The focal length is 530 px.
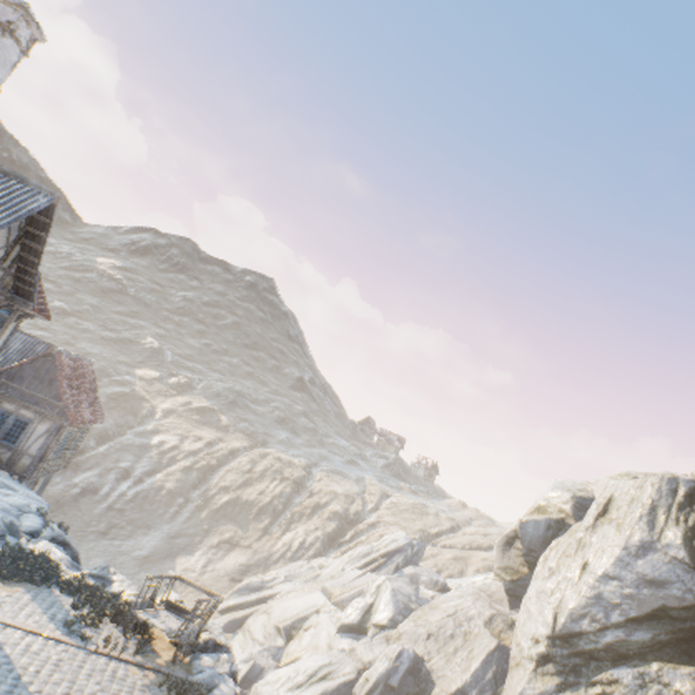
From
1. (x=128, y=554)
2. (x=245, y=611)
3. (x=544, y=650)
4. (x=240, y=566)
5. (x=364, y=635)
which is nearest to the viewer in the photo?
(x=544, y=650)

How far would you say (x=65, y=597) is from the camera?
55.2 ft

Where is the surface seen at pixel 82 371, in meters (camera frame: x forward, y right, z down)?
(32.44, -14.65, 1.36)

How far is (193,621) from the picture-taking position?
16.6m

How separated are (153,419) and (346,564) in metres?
34.1

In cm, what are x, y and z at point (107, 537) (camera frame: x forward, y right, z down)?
(4837, -1975, 1608)

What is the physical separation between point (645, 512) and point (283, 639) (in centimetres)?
2661

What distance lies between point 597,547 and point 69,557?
961 inches

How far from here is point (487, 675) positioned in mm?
29105

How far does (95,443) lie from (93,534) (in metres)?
13.2

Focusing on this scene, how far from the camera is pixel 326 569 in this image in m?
49.3

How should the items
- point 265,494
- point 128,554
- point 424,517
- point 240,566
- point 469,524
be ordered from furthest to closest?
point 469,524
point 424,517
point 265,494
point 240,566
point 128,554

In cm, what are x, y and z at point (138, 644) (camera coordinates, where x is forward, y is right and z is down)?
(1571, -557, 818)

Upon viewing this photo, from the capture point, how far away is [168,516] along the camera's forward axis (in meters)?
53.7

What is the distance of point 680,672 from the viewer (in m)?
21.7

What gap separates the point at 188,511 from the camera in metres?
55.3

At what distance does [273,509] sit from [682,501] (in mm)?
43610

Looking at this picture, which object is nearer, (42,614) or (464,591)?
(42,614)

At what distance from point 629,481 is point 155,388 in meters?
64.2

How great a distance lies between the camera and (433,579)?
136ft

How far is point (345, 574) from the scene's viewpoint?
149ft

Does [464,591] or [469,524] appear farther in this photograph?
[469,524]

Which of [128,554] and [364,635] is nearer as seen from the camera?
[364,635]
